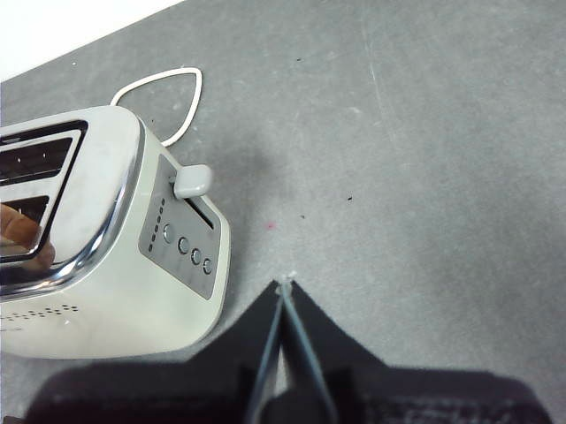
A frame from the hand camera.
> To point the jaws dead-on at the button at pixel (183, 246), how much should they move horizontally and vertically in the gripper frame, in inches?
The gripper should go 3.3 inches to the left and 2.6 inches down.
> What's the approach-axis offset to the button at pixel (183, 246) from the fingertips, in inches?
About 6.5 inches, forward only.
